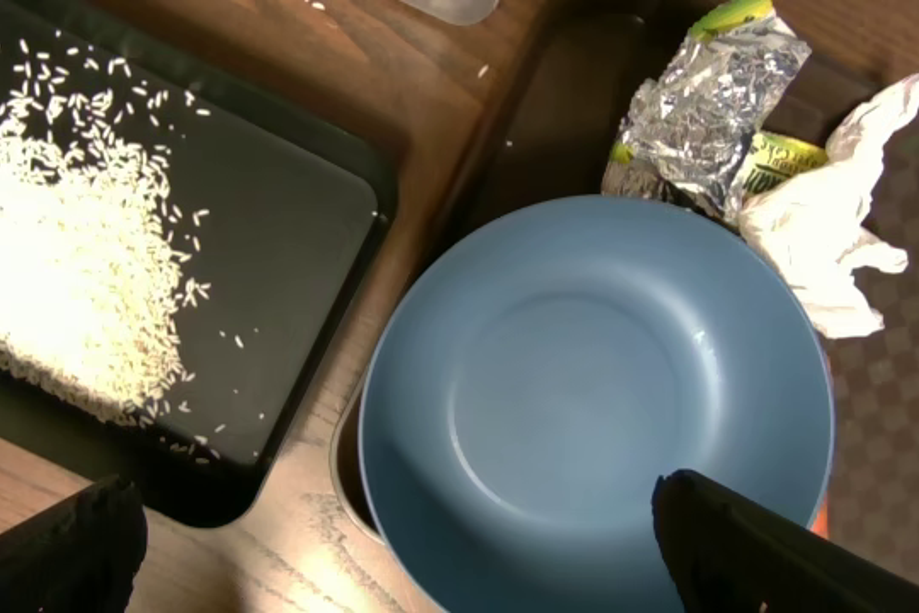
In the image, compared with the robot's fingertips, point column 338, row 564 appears lower.
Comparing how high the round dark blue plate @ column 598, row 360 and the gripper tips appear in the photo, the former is higher.
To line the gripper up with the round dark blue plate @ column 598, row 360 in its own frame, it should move 10.2 centimetres right and 7.3 centimetres down.
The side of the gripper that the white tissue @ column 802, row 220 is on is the right.
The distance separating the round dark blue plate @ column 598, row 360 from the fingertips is 20.8 centimetres.
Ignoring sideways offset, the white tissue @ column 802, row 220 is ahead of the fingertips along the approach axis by 16.6 centimetres.
